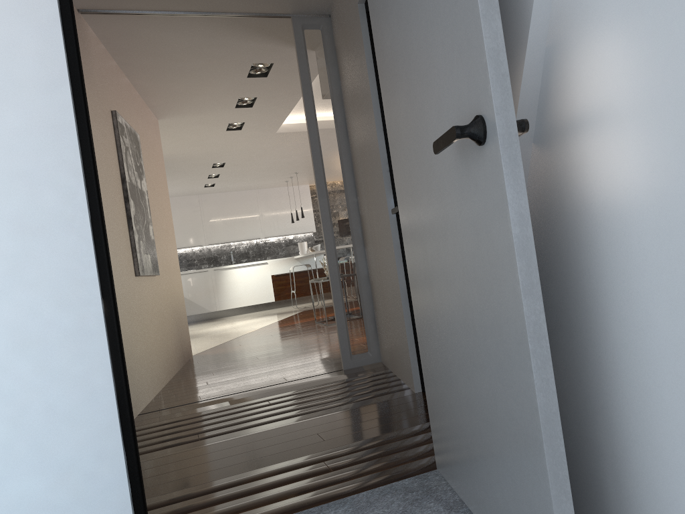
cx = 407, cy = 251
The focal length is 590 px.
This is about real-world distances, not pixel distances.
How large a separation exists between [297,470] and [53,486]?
87cm

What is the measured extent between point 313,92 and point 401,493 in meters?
3.04

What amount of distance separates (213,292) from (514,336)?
1111 cm

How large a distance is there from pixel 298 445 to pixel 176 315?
351cm

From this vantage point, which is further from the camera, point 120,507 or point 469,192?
point 120,507

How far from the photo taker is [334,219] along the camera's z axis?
13.6 feet

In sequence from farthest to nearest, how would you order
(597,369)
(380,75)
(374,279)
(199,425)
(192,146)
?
(192,146), (374,279), (199,425), (380,75), (597,369)

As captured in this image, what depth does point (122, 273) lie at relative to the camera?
373 cm

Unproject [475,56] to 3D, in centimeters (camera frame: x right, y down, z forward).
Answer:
(13, -38, 114)

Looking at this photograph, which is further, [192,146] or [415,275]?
[192,146]

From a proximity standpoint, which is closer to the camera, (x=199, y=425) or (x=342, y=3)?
(x=199, y=425)

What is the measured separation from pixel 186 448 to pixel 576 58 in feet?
8.03

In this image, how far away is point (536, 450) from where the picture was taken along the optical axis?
1.12 m

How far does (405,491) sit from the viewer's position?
1.86 meters

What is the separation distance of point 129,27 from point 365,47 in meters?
1.86

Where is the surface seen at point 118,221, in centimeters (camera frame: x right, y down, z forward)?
(-188, -19, 382)

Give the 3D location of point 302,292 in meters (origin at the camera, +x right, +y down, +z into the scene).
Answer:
(-2.17, 0.86, 12.15)

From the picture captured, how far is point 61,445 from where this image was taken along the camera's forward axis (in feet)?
5.07

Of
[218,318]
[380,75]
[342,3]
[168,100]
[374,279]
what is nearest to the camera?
[380,75]

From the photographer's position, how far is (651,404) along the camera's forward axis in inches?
41.0

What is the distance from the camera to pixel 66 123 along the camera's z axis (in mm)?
1592

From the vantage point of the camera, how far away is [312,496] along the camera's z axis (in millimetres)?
1931

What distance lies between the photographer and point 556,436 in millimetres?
1090
